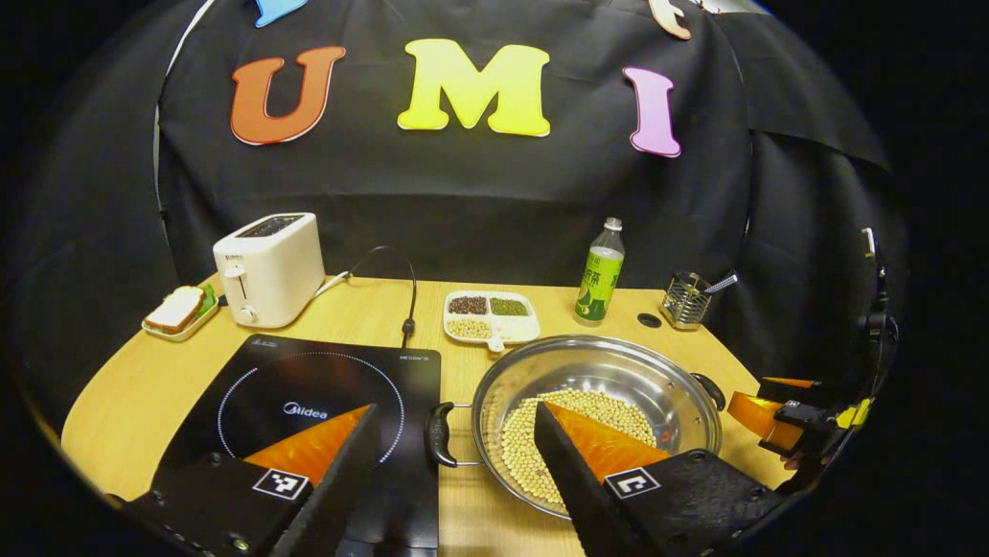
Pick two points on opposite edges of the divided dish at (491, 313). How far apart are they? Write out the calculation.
Real size ≈ 15.6 cm
Edge pixels: (443, 321), (539, 321)
Apparent size = 539 - 443 = 96 px
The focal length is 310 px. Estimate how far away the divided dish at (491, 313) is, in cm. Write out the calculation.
Depth = focal length × real size / apparent size = 310 × 15.6 / 96 = 50.4 cm
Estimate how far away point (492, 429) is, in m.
0.253
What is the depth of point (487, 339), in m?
0.433
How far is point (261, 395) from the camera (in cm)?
24.5
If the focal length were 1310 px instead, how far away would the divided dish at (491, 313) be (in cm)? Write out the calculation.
Depth = focal length × real size / apparent size = 1310 × 15.6 / 96 = 212.9 cm
